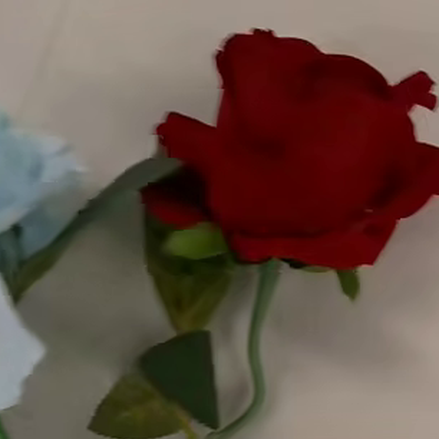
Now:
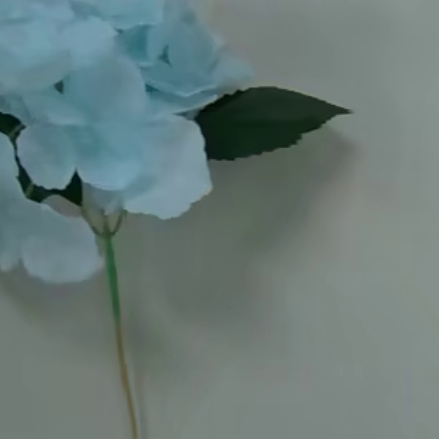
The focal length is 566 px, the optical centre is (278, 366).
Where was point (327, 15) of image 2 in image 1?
[196, 82]
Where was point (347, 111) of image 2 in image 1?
hidden
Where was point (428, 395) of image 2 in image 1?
out of view
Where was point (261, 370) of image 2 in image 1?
out of view
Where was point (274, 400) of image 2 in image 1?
out of view
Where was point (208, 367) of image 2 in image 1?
out of view
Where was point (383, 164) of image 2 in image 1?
hidden
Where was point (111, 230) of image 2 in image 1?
hidden
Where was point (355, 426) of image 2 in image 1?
out of view
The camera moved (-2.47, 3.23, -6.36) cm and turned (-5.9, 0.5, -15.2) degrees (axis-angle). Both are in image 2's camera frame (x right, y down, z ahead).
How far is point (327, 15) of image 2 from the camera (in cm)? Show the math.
Same point in image 1: (196, 82)
Lens distortion: too large to triangulate
Depth ~ 27.0 cm
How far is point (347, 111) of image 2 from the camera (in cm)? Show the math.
Same point in image 1: hidden, so can't triangulate
Depth ~ 27.3 cm
